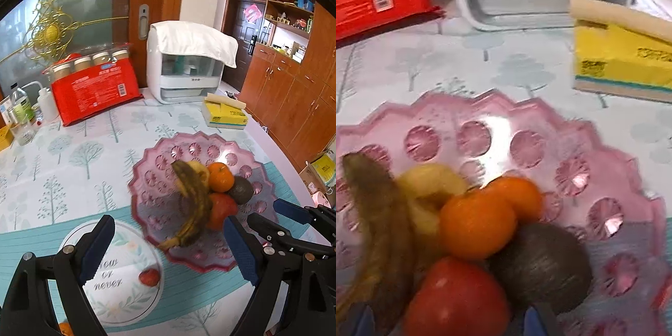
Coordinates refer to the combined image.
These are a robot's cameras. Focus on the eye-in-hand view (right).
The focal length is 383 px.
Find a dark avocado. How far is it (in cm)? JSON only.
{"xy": [541, 266], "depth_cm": 20.7}
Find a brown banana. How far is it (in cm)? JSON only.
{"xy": [384, 232], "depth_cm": 21.3}
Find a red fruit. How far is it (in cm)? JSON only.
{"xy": [453, 318], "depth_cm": 19.7}
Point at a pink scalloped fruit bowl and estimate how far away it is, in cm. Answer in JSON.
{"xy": [628, 181], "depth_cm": 23.3}
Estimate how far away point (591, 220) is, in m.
0.250
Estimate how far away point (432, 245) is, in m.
0.232
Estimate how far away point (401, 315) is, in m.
0.211
